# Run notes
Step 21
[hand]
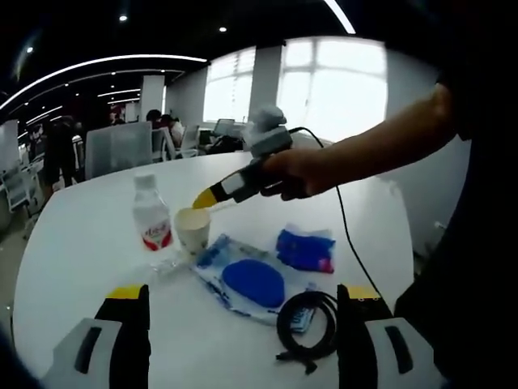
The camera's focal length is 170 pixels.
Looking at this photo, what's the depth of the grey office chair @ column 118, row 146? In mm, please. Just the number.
751
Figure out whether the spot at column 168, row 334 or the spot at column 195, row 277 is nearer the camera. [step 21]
spot at column 168, row 334
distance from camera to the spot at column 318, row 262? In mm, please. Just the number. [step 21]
317
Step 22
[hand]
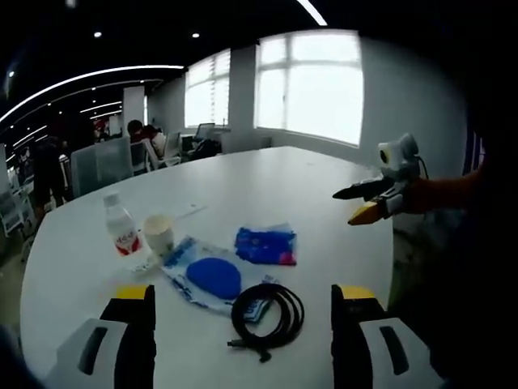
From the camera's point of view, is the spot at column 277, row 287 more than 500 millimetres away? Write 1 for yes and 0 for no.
0
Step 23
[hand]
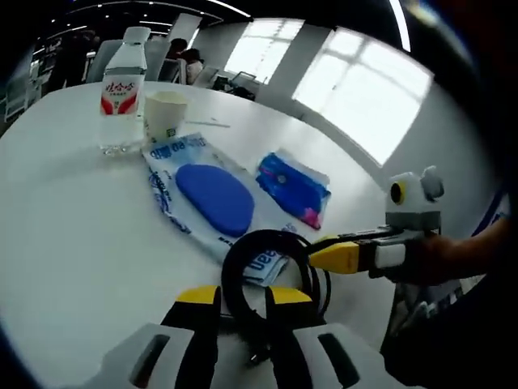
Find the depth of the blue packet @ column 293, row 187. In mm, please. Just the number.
275
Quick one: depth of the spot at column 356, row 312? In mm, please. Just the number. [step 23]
170
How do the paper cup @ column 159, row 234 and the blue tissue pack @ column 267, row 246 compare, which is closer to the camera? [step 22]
paper cup
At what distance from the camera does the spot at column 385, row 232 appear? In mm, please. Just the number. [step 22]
424
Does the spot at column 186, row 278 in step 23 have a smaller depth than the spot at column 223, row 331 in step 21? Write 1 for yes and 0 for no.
1
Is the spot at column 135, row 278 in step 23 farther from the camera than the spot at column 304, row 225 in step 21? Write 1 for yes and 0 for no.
0
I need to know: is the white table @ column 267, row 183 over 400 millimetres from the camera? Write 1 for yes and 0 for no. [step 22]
1
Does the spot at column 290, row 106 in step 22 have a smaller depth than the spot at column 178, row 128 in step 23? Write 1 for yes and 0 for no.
0
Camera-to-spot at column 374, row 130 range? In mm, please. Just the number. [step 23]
1683
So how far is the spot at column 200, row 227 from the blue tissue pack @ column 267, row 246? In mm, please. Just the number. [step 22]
190
